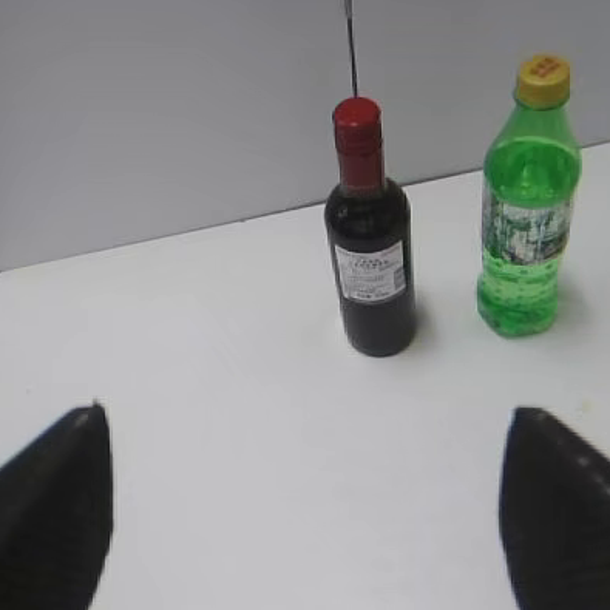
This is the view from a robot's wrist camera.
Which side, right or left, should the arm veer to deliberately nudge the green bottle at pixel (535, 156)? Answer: Right
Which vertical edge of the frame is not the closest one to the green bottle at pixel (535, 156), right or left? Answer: Left
